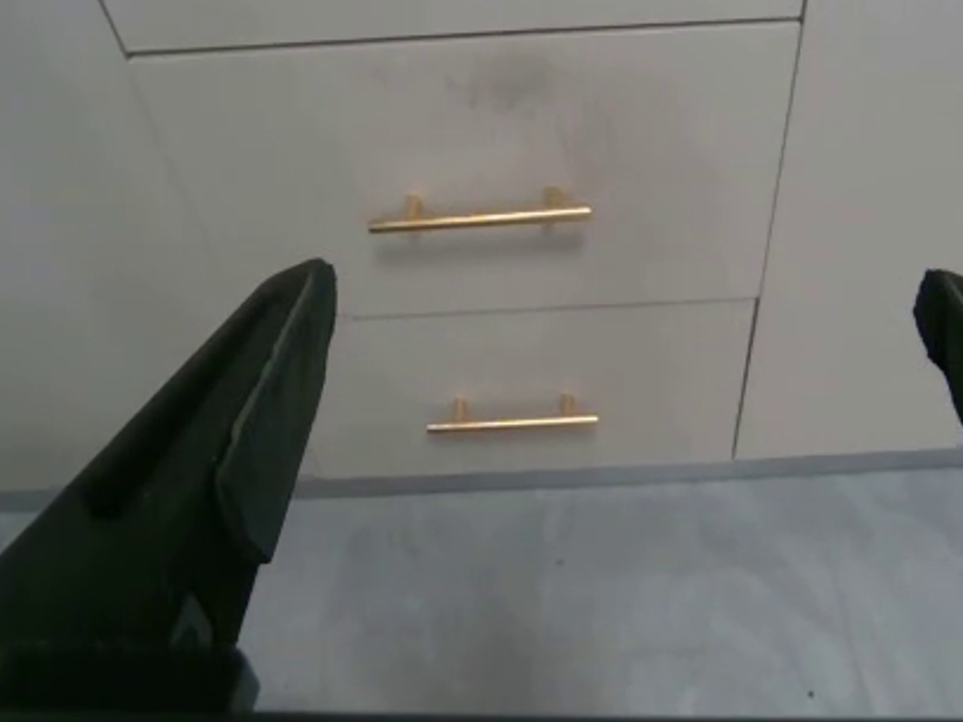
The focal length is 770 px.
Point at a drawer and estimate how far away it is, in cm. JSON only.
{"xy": [633, 119], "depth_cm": 51.2}
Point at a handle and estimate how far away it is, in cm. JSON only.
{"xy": [570, 418], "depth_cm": 72.0}
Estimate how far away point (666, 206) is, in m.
0.565
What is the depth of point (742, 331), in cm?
66.4
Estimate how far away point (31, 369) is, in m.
0.648
